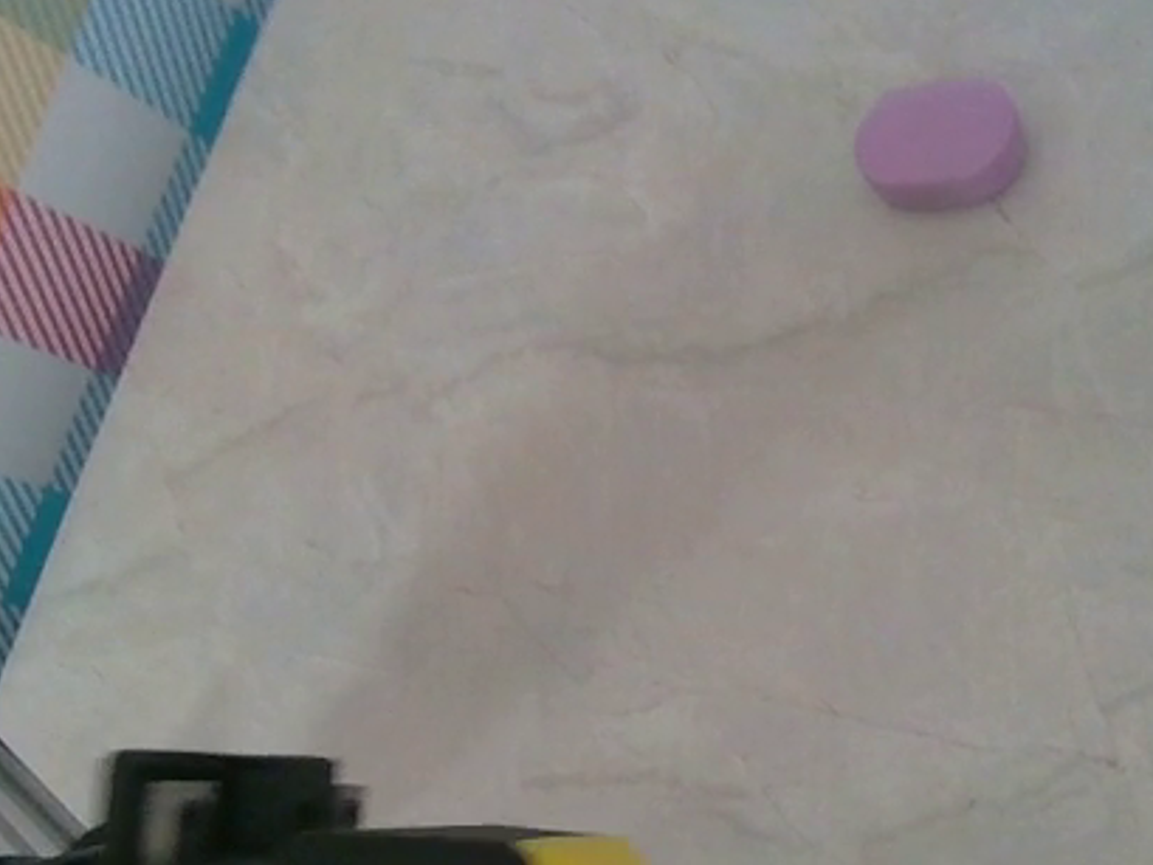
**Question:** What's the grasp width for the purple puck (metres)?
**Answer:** 0.059 m

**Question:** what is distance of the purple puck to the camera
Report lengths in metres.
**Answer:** 0.398 m

